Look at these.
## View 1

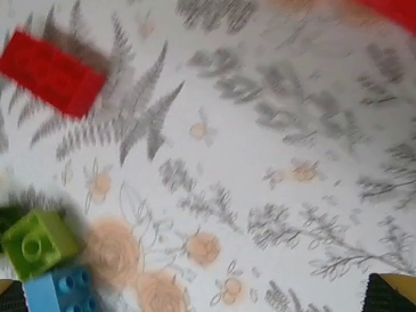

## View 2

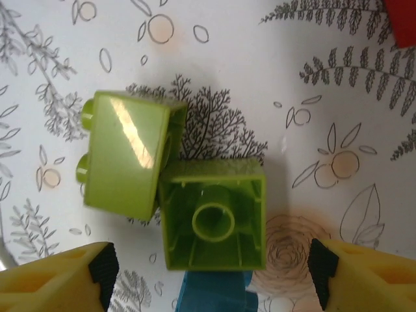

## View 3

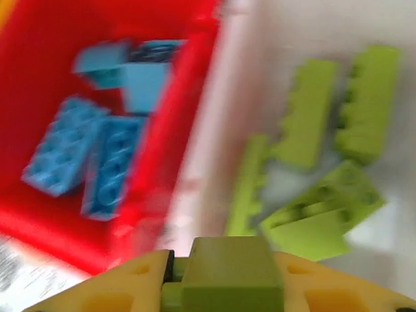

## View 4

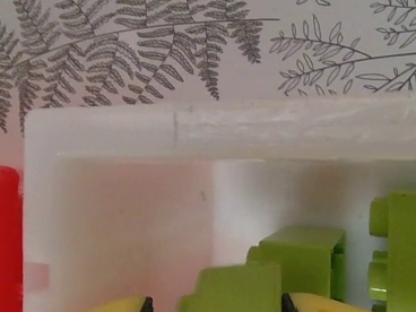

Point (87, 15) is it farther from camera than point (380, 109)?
Yes
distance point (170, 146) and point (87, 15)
4.9 inches
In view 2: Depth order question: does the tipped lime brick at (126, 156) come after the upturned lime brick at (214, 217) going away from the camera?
No
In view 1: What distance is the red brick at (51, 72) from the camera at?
10.4 inches
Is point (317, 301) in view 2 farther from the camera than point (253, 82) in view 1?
No
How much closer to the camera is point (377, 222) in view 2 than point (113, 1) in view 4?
3.1 inches
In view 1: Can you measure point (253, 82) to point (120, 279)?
5.4 inches
